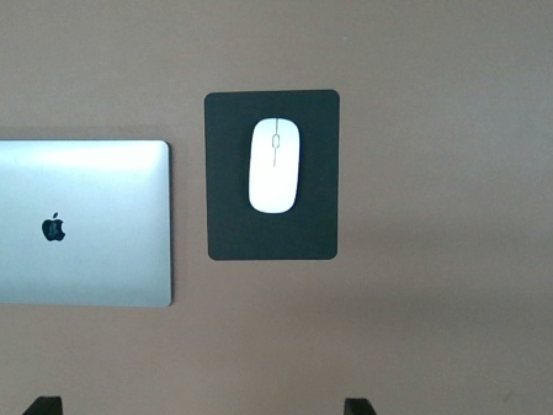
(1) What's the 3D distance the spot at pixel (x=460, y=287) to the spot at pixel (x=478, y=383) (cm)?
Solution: 13.5 centimeters.
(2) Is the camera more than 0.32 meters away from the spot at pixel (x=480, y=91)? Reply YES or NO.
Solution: YES.
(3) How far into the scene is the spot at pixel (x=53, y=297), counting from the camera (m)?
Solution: 0.595 meters.
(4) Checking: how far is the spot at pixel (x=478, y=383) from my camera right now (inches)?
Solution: 25.1 inches.
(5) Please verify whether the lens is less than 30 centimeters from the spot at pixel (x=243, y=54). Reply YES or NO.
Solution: NO.
